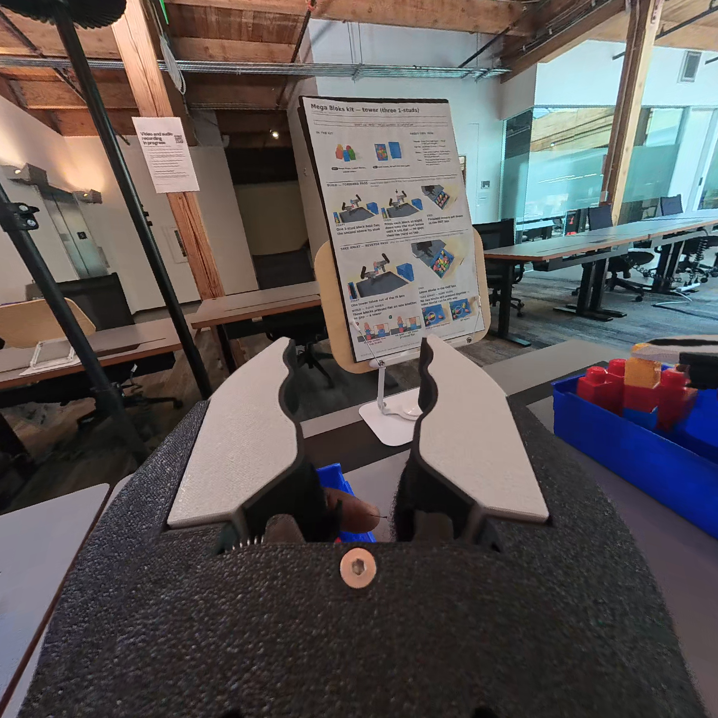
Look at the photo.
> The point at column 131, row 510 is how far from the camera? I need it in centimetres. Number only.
6.3
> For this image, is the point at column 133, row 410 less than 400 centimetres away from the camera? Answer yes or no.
Yes
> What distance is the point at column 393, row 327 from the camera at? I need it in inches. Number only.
21.6
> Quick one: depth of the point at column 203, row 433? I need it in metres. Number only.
0.080
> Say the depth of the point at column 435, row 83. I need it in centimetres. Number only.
430.7
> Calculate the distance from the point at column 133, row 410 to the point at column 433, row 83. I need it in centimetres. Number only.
552.2
